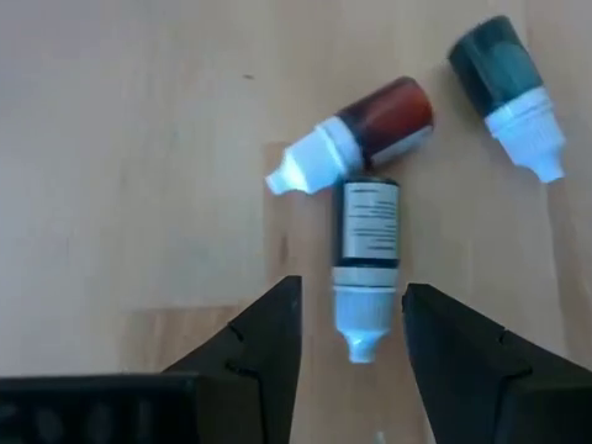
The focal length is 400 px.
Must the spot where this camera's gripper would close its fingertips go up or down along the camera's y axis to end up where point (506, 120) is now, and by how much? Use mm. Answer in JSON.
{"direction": "up", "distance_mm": 48}

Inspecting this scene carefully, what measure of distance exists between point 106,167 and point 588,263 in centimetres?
14.1

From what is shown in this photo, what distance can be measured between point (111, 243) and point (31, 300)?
2.5cm

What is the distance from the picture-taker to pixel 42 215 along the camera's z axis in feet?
0.368

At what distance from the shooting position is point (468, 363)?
0.227ft

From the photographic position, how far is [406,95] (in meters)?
0.103

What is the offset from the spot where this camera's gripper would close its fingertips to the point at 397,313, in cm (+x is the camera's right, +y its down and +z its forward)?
(1.2, 0.6, 0.2)

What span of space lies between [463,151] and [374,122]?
3.3 cm

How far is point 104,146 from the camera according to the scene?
0.115 m

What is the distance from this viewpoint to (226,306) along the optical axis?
109mm

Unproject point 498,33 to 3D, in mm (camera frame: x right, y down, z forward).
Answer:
(55, -51, 105)

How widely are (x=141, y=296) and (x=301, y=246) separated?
0.148 feet

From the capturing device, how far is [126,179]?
11.4cm

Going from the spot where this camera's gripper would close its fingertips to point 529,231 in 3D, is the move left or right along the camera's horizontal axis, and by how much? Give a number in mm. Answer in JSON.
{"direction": "right", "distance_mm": 52}

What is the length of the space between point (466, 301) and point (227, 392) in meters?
0.087

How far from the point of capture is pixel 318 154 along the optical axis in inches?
3.98

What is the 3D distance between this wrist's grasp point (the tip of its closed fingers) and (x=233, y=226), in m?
0.039

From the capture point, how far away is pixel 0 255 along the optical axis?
111 millimetres

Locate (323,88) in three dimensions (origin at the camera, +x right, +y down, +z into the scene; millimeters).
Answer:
(8, -39, 117)

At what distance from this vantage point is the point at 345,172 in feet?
0.339

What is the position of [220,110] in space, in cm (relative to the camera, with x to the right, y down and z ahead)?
(-2.2, -3.2, 11.6)

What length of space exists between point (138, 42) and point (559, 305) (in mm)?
144
